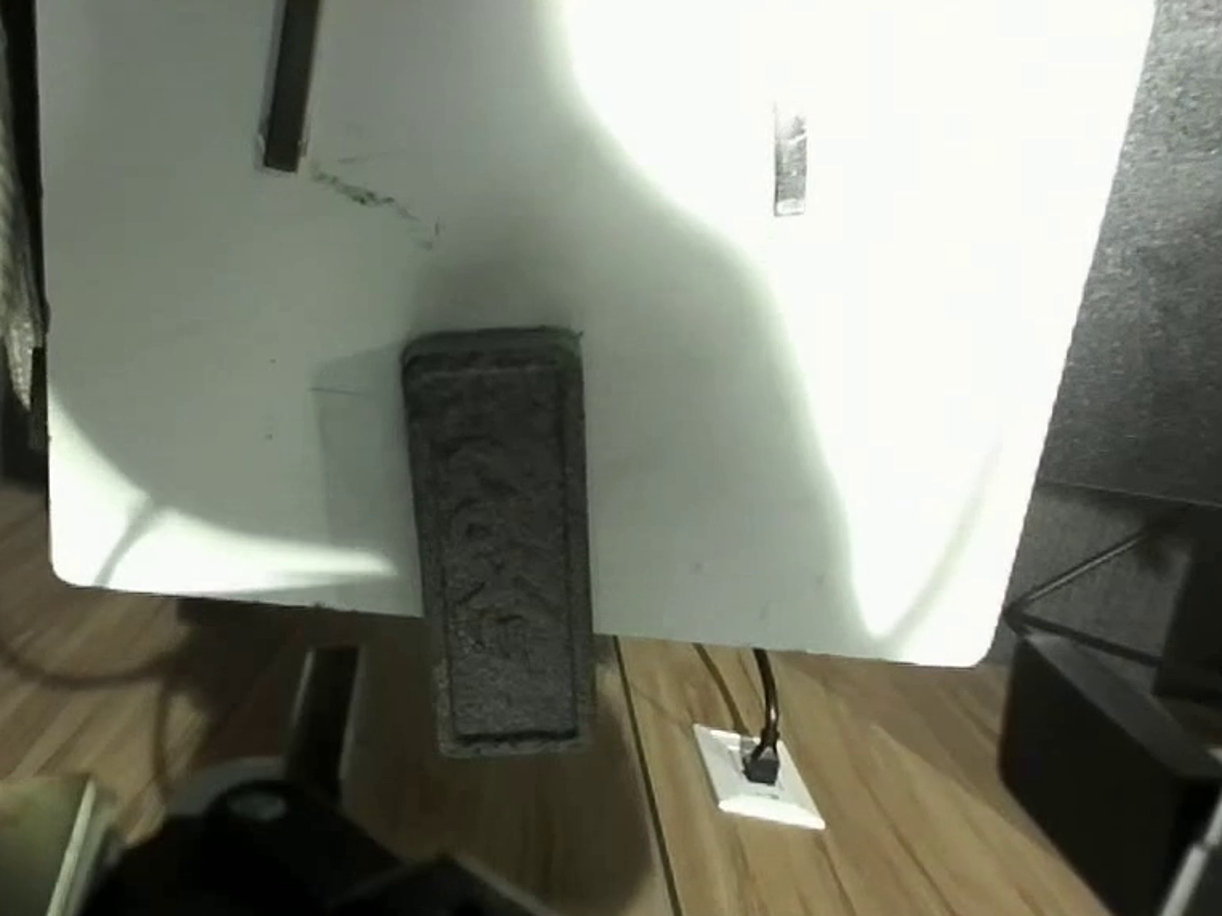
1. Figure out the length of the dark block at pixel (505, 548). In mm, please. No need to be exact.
Approximately 127 mm
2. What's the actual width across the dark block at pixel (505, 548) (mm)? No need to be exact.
Approximately 48 mm
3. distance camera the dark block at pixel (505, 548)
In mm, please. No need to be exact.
Approximately 334 mm
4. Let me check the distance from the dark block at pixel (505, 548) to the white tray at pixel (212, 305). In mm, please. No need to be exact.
Approximately 113 mm
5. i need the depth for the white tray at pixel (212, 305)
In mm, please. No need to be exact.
Approximately 347 mm
